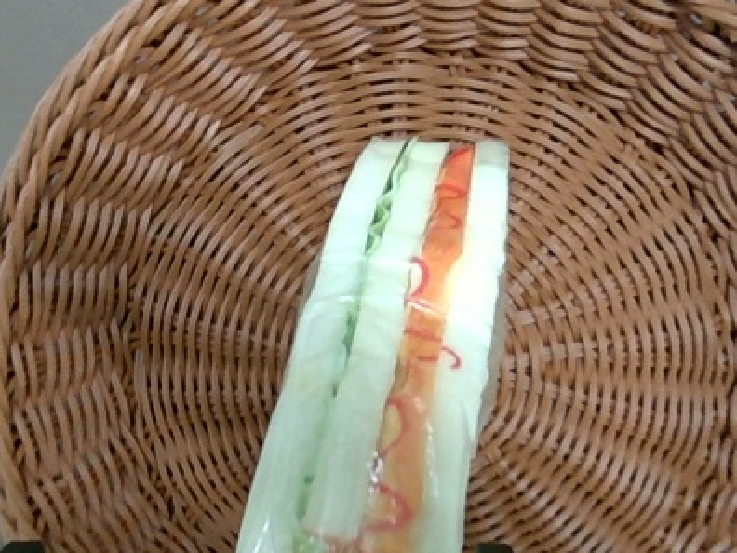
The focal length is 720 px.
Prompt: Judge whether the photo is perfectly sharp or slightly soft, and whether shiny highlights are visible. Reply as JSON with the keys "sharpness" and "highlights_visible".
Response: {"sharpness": "slightly soft", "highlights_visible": true}

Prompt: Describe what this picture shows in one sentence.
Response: A sandwich, real or toy, with pale bread and green and orange-red layers lies in a round brown wicker basket.

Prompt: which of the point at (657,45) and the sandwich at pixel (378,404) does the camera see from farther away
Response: The point at (657,45)

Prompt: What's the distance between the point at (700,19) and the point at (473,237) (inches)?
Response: 4 inches

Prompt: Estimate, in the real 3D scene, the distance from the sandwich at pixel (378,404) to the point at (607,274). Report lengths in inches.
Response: 5 inches

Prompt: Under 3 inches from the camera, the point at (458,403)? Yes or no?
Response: No

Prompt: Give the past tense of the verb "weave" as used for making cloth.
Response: Wove

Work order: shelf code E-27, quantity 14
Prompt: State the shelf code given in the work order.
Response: The shelf code is E-27.

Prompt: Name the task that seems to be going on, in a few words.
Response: Picking up or placing a sandwich in a basket

